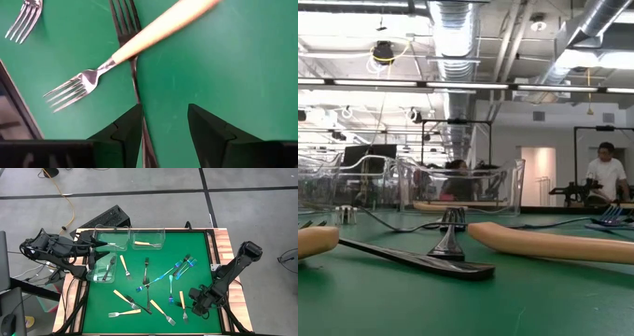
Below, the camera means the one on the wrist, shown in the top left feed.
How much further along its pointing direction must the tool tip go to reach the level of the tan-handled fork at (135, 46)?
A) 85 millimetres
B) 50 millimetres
B
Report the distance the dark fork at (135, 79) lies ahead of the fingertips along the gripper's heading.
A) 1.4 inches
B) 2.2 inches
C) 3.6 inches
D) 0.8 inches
B
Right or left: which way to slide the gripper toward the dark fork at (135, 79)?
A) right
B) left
B
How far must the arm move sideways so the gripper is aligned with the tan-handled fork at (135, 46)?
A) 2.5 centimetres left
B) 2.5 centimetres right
A
